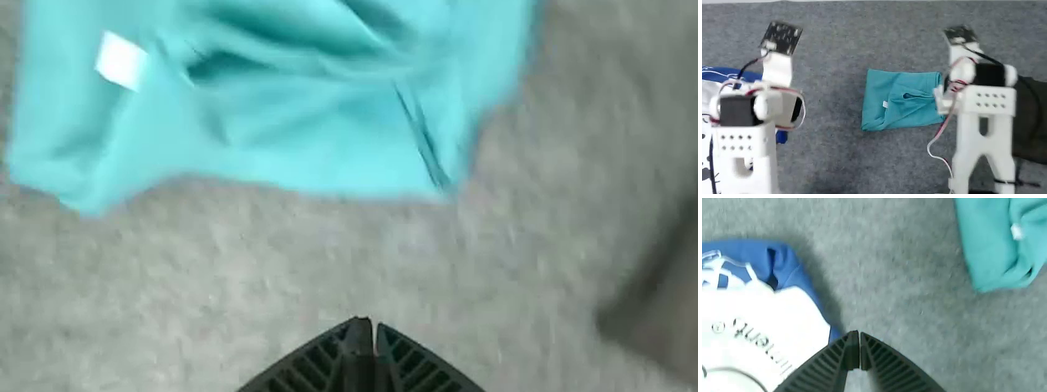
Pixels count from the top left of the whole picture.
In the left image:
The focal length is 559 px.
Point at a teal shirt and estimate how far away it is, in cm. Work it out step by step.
Position in the image: (274, 70)
Opposite edges: (16, 80), (516, 80)
Size in pixels = 516 - 16 = 500 px
True size ≈ 17.6 cm
Distance from the camera = focal length × true size / size in pixels = 559 × 17.6 / 500 = 19.7 cm
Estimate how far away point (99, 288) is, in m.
0.241
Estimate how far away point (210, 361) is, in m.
0.251
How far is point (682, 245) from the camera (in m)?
0.228
